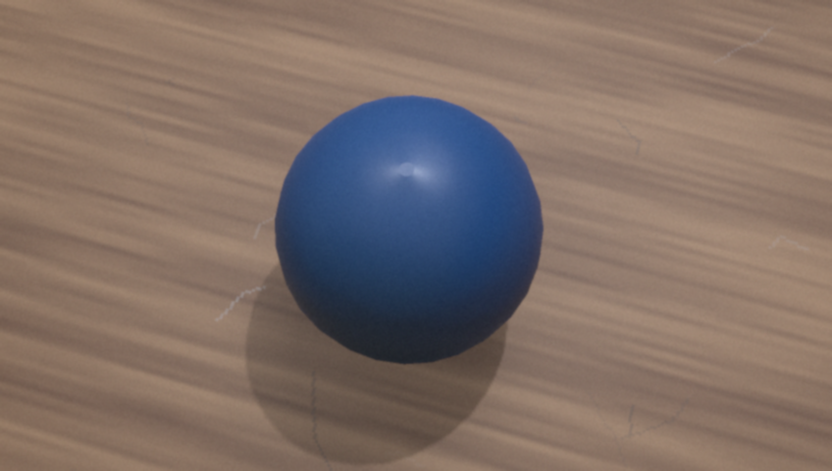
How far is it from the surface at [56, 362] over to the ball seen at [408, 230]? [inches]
About 3.9in.
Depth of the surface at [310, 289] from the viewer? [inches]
About 9.2in.
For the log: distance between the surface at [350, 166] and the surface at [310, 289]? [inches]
About 1.0in.
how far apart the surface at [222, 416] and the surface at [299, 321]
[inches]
About 1.1in.
